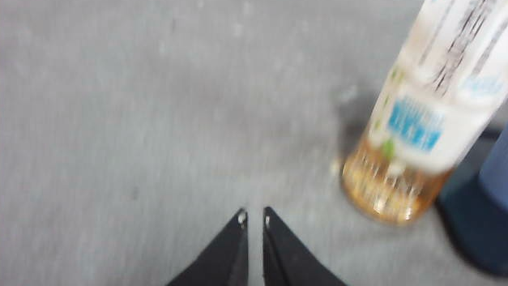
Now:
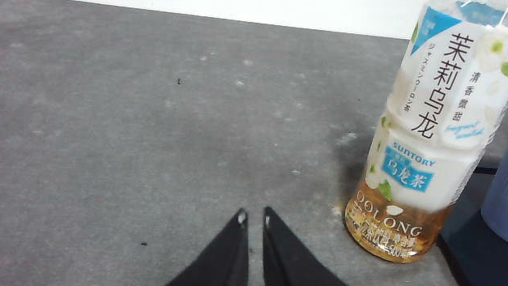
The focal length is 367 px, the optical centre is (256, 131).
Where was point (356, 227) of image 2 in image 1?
[354, 185]
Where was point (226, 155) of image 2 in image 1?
[222, 106]
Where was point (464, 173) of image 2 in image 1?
[473, 134]
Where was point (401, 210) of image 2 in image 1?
[403, 169]
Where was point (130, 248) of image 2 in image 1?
[121, 198]
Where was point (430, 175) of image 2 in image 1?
[438, 134]
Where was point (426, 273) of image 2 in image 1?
[420, 233]
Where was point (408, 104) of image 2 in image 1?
[425, 58]
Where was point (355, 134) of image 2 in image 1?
[357, 90]
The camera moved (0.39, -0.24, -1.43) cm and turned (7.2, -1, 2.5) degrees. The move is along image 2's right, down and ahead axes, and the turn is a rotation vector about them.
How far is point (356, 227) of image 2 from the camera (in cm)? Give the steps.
In image 1: (354, 185)
Lens distortion: small
With the camera's turn undone = (354, 185) rotated by (-7.2, 1, -2.5) degrees = (367, 229)
Parallax in x = 367 - 356 = 11 px
Pixels from centre = 367 - 256 = 111 px
Depth = (focal length * move right - pixels from centre * move ahead) / parallax = (367 * 0.39 - 111 * (-1.43)) / 11 = (143.13 - (-158.73)) / 11 = 301.86 / 11 = 27.4 cm
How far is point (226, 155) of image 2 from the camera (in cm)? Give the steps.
In image 1: (222, 106)
Lens distortion: small
With the camera's turn undone = (222, 106) rotated by (-7.2, 1, -2.5) degrees = (228, 154)
Parallax in x = 228 - 226 = 2 px, too small to triangulate
Depth ~ 34.4 cm
